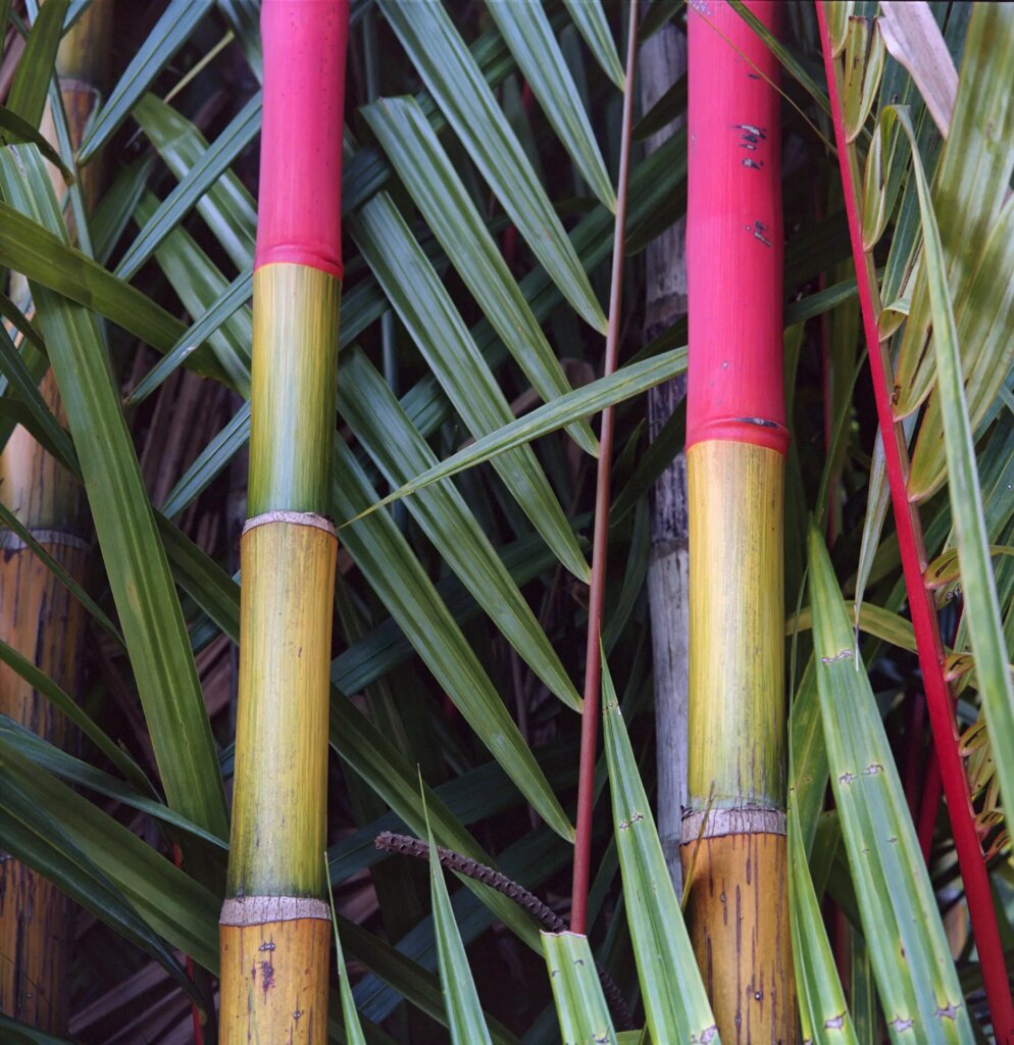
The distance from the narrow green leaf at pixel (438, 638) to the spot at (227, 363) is 27.2 cm.
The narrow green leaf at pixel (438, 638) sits 109.1 cm from the camera.
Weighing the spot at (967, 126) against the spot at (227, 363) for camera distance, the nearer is the spot at (967, 126).
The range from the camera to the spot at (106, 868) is 98.3 cm.
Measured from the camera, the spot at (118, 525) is 105.3 cm away.
